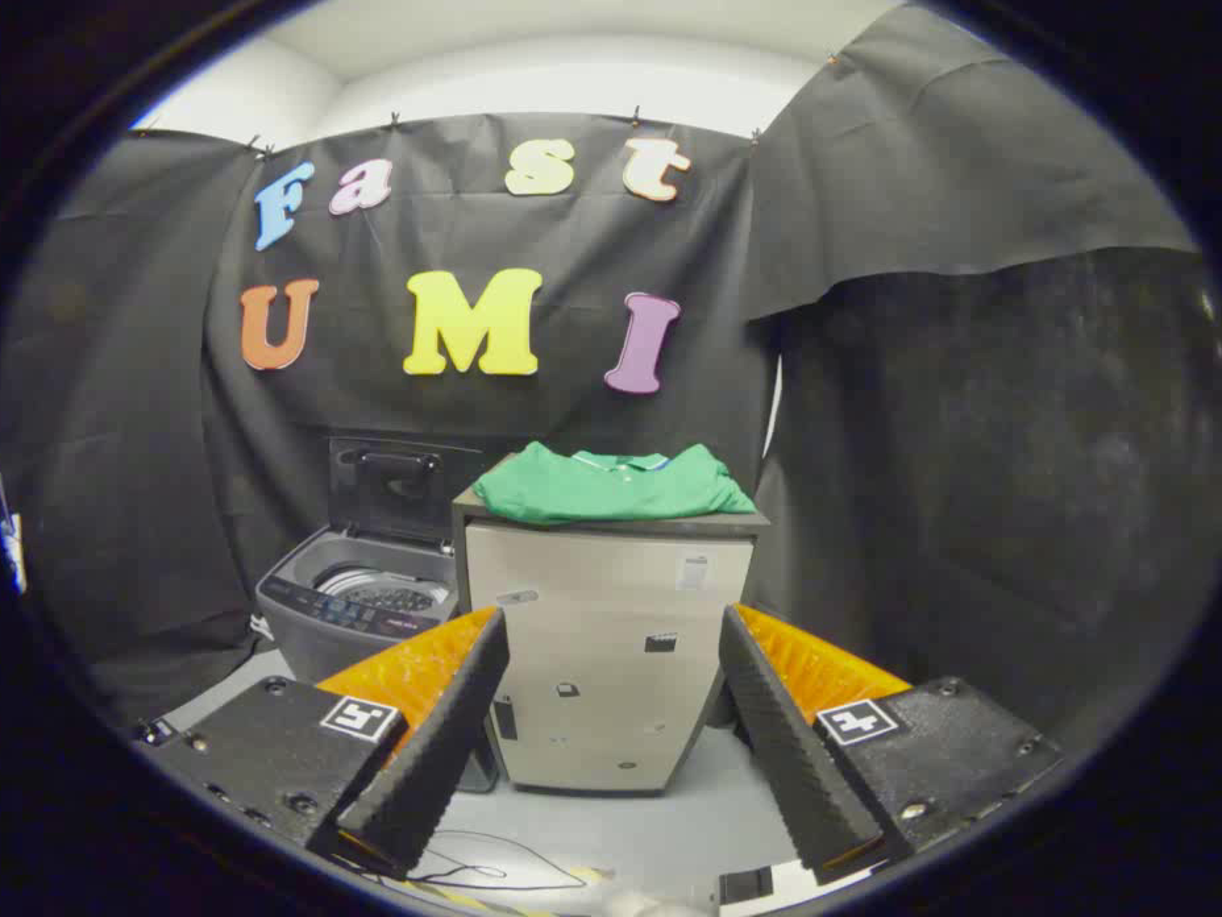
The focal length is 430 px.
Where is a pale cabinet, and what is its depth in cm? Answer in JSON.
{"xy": [606, 655], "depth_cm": 51.7}
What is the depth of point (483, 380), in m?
1.028
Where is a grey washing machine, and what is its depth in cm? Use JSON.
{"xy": [349, 608], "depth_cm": 52.1}
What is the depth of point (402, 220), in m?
0.914
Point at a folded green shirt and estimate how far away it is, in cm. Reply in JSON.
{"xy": [618, 485], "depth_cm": 54.3}
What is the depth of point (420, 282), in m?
0.959
